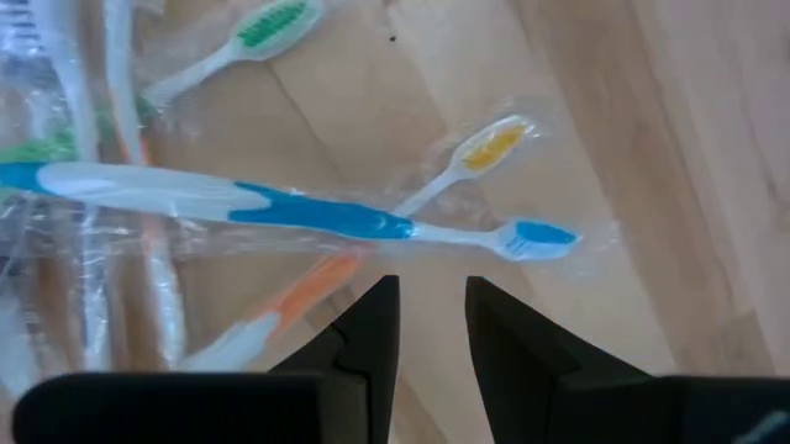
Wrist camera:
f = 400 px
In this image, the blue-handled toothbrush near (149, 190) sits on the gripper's left.
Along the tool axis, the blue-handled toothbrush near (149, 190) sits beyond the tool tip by 3.0 centimetres.
